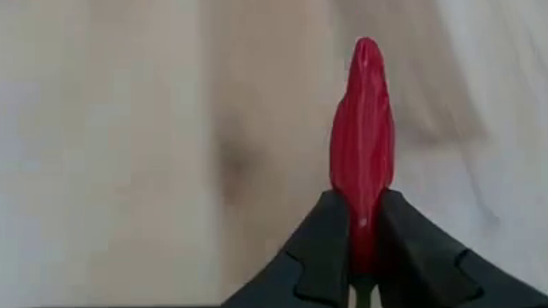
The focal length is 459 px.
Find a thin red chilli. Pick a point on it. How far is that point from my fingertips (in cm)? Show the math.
Where the fingertips would meet: at (360, 212), depth: about 10.9 cm
Thin red chilli: at (363, 124), depth: about 10.6 cm
Forward = object depth - fingertip depth = 10.6 - 10.9 = -0.3 cm
Right of the fingertips: about 0.0 cm
Down from the fingertips: about -2.1 cm
Total distance = sqrt(forward^2 + right^2 + down^2) = sqrt((-0.3)^2 + 0.0^2 + (-2.1)^2) = 2.1 cm
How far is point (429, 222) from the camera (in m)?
0.085
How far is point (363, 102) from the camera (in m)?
0.108
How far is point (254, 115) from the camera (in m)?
0.144
